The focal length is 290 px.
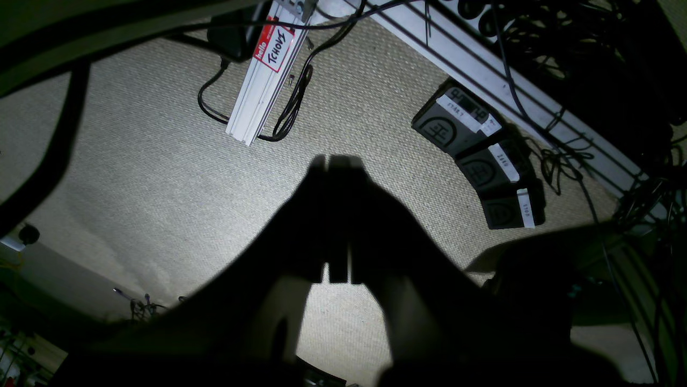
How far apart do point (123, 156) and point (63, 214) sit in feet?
1.597

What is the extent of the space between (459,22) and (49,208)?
4.618ft

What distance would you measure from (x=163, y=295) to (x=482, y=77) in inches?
56.75

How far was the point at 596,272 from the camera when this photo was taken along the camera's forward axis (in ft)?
2.183

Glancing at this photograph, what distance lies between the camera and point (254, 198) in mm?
816

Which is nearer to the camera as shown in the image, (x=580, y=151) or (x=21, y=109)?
(x=580, y=151)

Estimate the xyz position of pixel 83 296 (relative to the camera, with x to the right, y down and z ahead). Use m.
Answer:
(-1.293, 0.507, 1.442)

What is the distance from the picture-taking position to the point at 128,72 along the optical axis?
25.64 inches

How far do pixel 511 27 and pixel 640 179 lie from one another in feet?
1.152

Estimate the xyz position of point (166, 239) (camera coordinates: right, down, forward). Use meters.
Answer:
(-0.618, 0.159, 1.015)

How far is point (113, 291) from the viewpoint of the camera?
1.346 metres

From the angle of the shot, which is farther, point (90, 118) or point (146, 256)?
point (146, 256)

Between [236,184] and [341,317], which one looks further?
[341,317]

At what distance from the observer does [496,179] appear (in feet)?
1.941

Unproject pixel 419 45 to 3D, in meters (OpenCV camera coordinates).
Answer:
(0.117, -0.233, 0.460)

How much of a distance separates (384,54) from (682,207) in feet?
1.886

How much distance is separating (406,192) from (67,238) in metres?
1.313

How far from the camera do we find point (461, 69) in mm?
465

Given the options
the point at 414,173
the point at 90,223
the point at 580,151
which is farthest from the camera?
the point at 90,223

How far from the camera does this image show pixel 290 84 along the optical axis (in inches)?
23.48

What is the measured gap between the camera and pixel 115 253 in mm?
1136

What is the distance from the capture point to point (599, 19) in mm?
388

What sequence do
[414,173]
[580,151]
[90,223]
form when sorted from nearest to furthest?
[580,151]
[414,173]
[90,223]
